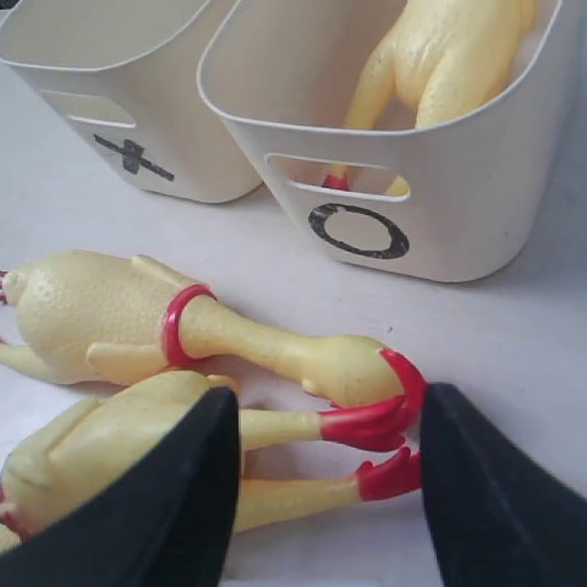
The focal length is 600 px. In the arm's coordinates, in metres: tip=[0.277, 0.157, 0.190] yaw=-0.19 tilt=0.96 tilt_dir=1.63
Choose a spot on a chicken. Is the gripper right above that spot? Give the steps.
Chicken: at (446, 55)
Going straight down, the gripper lands at: (462, 558)
Gap right in the image ≈ 0.029 m (measured parallel to the ground, though from here the point appears left of the landing spot)
Gap up in the image ≈ 0.254 m
Image right, in the arm's axes = (cos(yaw), sin(yaw)) = (cos(-0.19), sin(-0.19)) = (0.982, -0.189)
Image up, in the arm's axes = (-sin(yaw), cos(yaw)) = (0.189, 0.982)
Move = gap right · image right + gap up · image up = 0.029 · (0.982, -0.189) + 0.254 · (0.189, 0.982) = (0.076, 0.244) m
Target = tip + move = (0.277, 0.157) + (0.076, 0.244) = (0.353, 0.401) m
Length of the move = √(0.076² + 0.244²) = 0.256 m
Lined up (within 0.02 m)? 0.256 ≥ 0.02, so no
